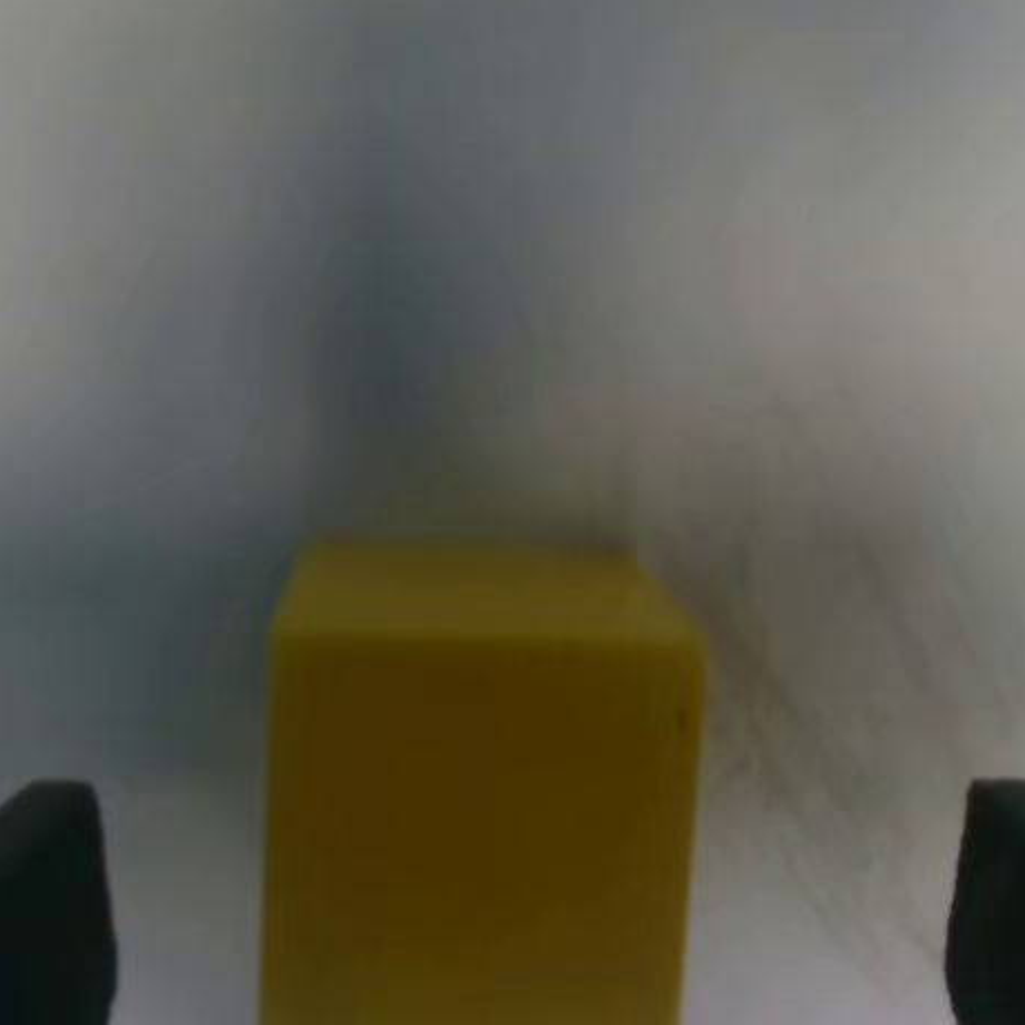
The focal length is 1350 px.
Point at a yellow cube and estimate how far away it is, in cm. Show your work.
Location: (486, 711)
Edge pixels: (271, 784), (694, 796)
Size in pixels = √((694 − 271)² + (796 − 784)²) = 423 px
Real size ≈ 3.8 cm
Depth = focal length × real size ÷ size in pixels = 1350 × 3.8 ÷ 423 = 12.1 cm
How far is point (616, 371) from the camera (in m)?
0.14
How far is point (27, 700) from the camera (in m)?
0.14
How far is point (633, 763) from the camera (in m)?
0.12
